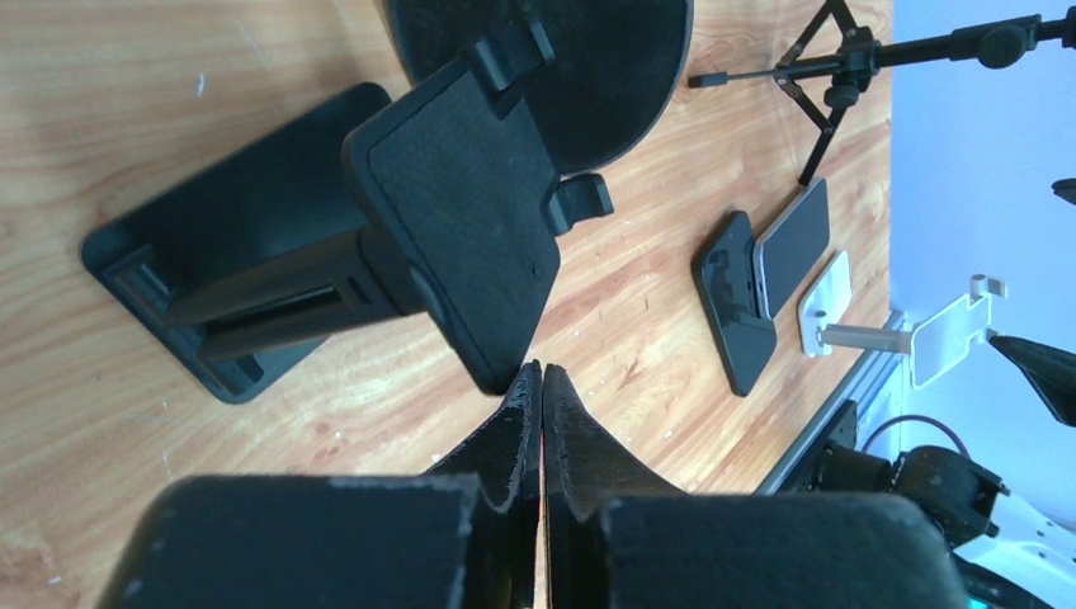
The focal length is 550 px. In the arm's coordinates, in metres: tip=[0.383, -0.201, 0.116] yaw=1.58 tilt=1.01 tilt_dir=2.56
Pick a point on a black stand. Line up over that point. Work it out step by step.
Black stand: at (995, 43)
Going straight down, the gripper lands at: (373, 328)
Offset right in the picture ~ 0.298 m
Offset up in the picture ~ 0.152 m
Picture right, in the arm's axes = (cos(yaw), sin(yaw)) = (cos(1.58), sin(1.58)) = (-0.009, 1.000)
Picture up, in the arm's axes = (-sin(yaw), cos(yaw)) = (-1.000, -0.009)
Move = offset right * picture right + offset up * picture up = 0.298 * (-0.009, 1.000) + 0.152 * (-1.000, -0.009) = (-0.155, 0.297) m
Target = tip + move = (0.383, -0.201) + (-0.155, 0.297) = (0.228, 0.096) m
Distance to move = sqrt((-0.155)**2 + 0.297**2) = 0.335 m
Lined up to begin with (within 0.02 m)? 0.335 >= 0.02, so no
